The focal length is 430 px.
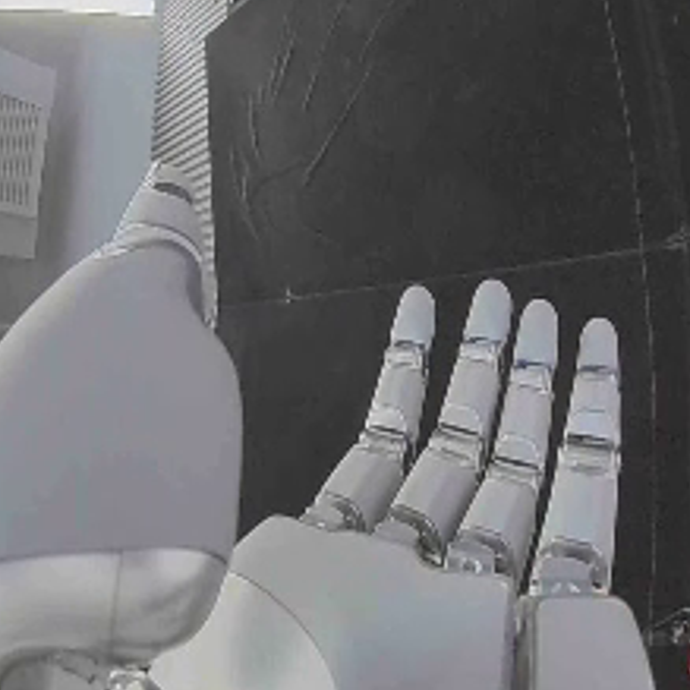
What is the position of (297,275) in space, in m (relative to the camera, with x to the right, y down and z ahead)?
(-0.134, -0.158, 1.203)

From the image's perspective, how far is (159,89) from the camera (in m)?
1.74

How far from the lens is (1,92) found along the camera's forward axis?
157.5cm

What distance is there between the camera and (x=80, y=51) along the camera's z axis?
6.116 ft

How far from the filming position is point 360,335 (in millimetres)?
1062

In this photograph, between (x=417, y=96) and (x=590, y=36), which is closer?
(x=590, y=36)

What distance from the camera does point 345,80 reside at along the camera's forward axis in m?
1.04

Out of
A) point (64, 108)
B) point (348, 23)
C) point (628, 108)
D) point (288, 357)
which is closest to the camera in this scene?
point (628, 108)

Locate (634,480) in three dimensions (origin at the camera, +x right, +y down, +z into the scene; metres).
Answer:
(0.515, 0.201, 0.669)

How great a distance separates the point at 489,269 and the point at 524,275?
7.1 centimetres

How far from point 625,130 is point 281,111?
36.90 inches

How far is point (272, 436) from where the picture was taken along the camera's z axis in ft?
4.25

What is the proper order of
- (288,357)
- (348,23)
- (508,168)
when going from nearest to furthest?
(508,168) → (348,23) → (288,357)

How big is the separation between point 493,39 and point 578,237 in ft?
1.21

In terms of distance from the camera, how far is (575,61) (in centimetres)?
67.3

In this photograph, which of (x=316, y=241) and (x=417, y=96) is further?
(x=316, y=241)

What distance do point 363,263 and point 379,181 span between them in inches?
6.49

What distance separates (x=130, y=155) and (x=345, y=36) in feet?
4.28

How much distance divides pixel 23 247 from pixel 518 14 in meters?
2.40

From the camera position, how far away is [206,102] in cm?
147.8

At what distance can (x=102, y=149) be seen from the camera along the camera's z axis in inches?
74.36

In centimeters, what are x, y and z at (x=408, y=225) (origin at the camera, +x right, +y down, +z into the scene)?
(14.5, -21.6, 96.0)

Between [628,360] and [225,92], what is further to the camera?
[225,92]
